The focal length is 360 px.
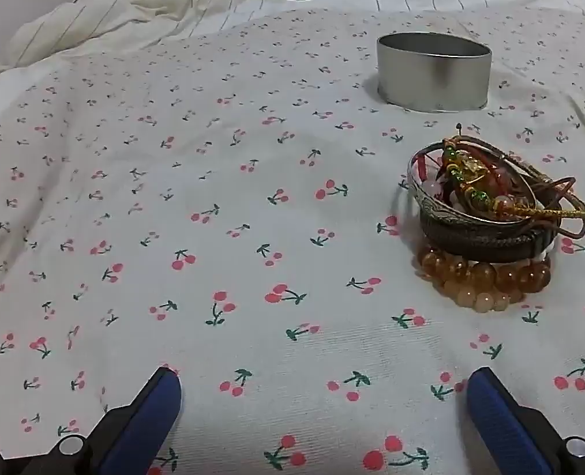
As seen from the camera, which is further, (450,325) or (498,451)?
(450,325)

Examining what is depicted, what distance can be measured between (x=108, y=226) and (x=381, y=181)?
17.9 centimetres

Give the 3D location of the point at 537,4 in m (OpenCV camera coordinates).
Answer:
(0.476, -0.495, 0.476)

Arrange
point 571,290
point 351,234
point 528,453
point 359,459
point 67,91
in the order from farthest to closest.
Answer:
point 67,91, point 351,234, point 571,290, point 359,459, point 528,453

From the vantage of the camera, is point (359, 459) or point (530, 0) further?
point (530, 0)

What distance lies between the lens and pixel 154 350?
14.2cm

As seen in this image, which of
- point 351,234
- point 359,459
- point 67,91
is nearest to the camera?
point 359,459

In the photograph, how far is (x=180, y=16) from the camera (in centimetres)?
66.5

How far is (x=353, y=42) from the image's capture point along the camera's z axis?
0.387 m

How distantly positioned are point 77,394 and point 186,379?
0.060 m

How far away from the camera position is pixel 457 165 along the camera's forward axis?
161 millimetres

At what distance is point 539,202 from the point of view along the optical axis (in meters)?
0.146

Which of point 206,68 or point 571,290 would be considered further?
point 206,68

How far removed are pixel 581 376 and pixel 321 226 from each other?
14.4 cm

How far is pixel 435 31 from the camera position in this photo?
0.390 metres

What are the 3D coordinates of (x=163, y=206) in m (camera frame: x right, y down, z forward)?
(-0.085, -0.021, 0.224)

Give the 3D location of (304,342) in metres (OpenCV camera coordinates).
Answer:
(0.004, 0.040, 0.131)

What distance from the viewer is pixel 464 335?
0.400 feet

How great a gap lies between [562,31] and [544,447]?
609 mm

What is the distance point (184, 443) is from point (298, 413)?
0.139 feet

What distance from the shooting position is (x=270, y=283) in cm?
16.2

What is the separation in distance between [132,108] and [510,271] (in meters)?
0.387

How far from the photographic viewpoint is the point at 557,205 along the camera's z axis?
13.9 cm
